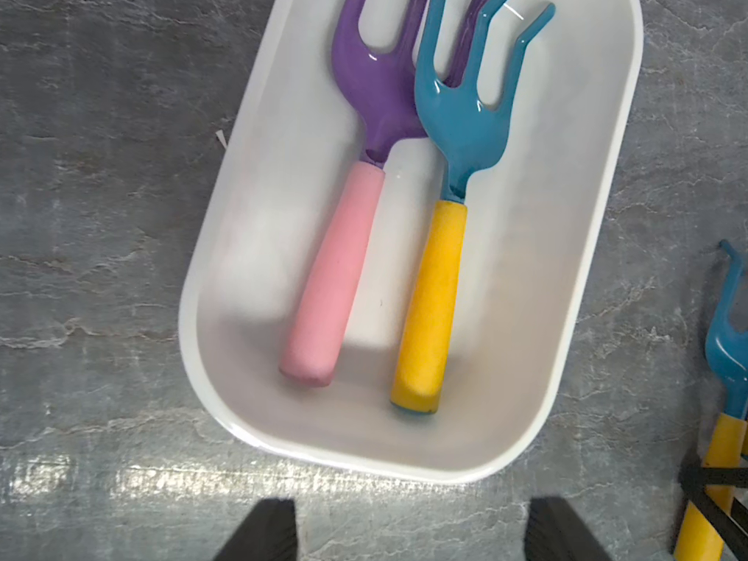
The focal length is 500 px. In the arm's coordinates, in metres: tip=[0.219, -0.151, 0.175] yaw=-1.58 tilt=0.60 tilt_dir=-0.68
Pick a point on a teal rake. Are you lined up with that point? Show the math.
Teal rake: pixel (454, 114)
Spot straight below the gripper: (279, 357)
Gap right in the image ≈ 0.087 m
Gap up in the image ≈ 0.111 m
Image right, in the arm's axes = (cos(yaw), sin(yaw)) = (cos(-1.58), sin(-1.58)) = (-0.009, -1.000)
Image up, in the arm's axes = (-sin(yaw), cos(yaw)) = (1.000, -0.009)
Move = gap right * image right + gap up * image up = 0.087 * (-0.009, -1.000) + 0.111 * (1.000, -0.009) = (0.110, -0.088) m
Goal = tip + move = (0.219, -0.151) + (0.110, -0.088) = (0.329, -0.239) m
Length of the move = sqrt(0.110^2 + (-0.088)^2) = 0.141 m
Lined up (within 0.02 m)? 0.141 >= 0.02, so no
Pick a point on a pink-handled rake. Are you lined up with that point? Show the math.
Pink-handled rake: pixel (340, 266)
Spot straight below the gripper: (279, 357)
Gap right in the image ≈ 0.028 m
Gap up in the image ≈ 0.039 m
Image right, in the arm's axes = (cos(yaw), sin(yaw)) = (cos(-1.58), sin(-1.58)) = (-0.009, -1.000)
Image up, in the arm's axes = (-sin(yaw), cos(yaw)) = (1.000, -0.009)
Move = gap right * image right + gap up * image up = 0.028 * (-0.009, -1.000) + 0.039 * (1.000, -0.009) = (0.039, -0.028) m
Goal = tip + move = (0.219, -0.151) + (0.039, -0.028) = (0.258, -0.179) m
Length of the move = sqrt(0.039^2 + (-0.028)^2) = 0.048 m
Lined up (within 0.02 m)? 0.048 >= 0.02, so no
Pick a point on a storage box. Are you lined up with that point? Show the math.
Storage box: pixel (531, 235)
Spot straight below the gripper: (279, 357)
Gap right in the image ≈ 0.129 m
Gap up in the image ≈ 0.053 m
Image right, in the arm's axes = (cos(yaw), sin(yaw)) = (cos(-1.58), sin(-1.58)) = (-0.009, -1.000)
Image up, in the arm's axes = (-sin(yaw), cos(yaw)) = (1.000, -0.009)
Move = gap right * image right + gap up * image up = 0.129 * (-0.009, -1.000) + 0.053 * (1.000, -0.009) = (0.052, -0.129) m
Goal = tip + move = (0.219, -0.151) + (0.052, -0.129) = (0.271, -0.280) m
Length of the move = sqrt(0.052^2 + (-0.129)^2) = 0.139 m
Lined up (within 0.02 m)? 0.139 >= 0.02, so no
